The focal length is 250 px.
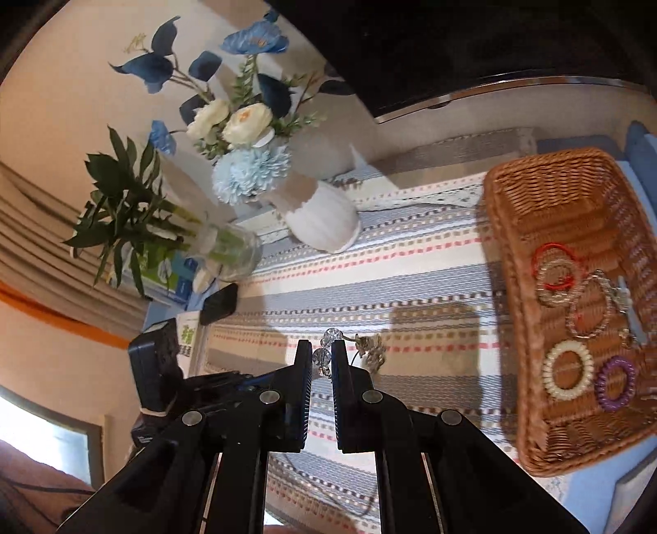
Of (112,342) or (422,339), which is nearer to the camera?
(422,339)

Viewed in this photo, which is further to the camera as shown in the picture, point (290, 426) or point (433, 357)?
point (433, 357)

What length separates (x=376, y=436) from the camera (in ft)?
0.22

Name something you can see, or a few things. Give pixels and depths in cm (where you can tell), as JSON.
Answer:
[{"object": "red ring", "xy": [552, 263]}, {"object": "black phone", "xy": [219, 304], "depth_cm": 59.1}, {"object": "wicker basket", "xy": [505, 263], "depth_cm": 17.6}, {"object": "purple coil tie", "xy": [616, 382]}, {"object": "white coil tie", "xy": [568, 369]}]

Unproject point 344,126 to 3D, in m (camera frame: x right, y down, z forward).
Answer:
(0.032, -0.226, 0.323)

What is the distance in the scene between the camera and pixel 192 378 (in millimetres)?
253

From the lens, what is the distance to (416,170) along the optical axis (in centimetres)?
33.1

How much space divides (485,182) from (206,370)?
639 millimetres

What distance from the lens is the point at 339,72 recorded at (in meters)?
0.16

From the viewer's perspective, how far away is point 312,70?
0.22 meters

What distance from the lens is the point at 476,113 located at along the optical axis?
0.24 metres

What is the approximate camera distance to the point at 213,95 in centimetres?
23.5

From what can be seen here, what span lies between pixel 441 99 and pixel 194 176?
496mm

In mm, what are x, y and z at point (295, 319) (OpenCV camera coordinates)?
(-44, 63, 411)

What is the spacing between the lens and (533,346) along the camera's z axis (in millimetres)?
138

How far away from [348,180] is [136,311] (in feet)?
3.17

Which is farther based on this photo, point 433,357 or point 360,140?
point 360,140

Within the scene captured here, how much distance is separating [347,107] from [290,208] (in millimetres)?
166
